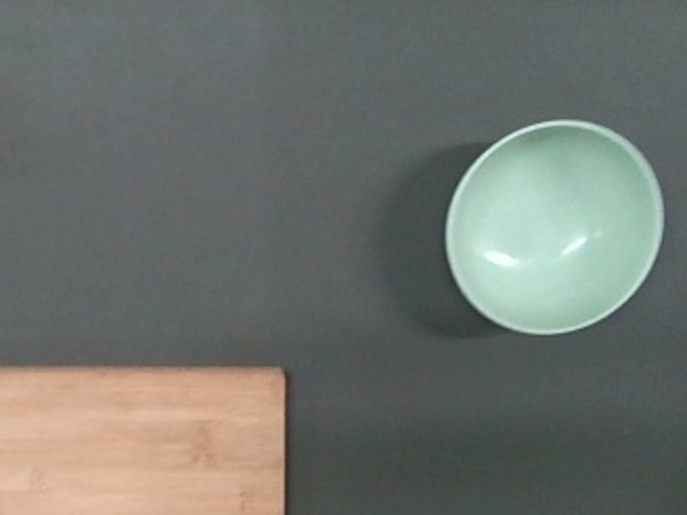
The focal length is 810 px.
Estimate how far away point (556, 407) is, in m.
0.592
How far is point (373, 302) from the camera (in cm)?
57.6
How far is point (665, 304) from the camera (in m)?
0.574
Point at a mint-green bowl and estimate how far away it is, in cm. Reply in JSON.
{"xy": [556, 222], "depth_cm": 55.2}
